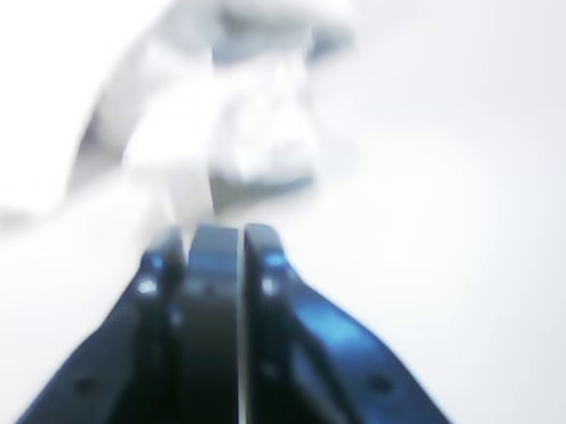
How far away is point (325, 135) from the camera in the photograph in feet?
1.229

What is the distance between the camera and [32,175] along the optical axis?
380 mm

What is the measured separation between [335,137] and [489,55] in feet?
0.374

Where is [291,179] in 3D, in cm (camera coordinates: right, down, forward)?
(0.4, -1.4, 34.8)

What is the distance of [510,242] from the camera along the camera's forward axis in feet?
0.957

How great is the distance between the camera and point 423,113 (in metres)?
0.381

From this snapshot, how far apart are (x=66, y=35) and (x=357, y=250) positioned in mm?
217

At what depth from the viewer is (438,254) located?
291 mm

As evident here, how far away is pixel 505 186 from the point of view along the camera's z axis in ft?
1.060

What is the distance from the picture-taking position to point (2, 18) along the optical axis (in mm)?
431

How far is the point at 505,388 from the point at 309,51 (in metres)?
0.279

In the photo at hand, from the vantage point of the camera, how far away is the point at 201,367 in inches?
3.73

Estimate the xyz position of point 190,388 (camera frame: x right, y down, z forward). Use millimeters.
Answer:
(-12, 23, 95)

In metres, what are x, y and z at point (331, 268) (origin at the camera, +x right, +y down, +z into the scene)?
(0.019, 0.023, 0.292)

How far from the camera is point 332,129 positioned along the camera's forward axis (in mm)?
379
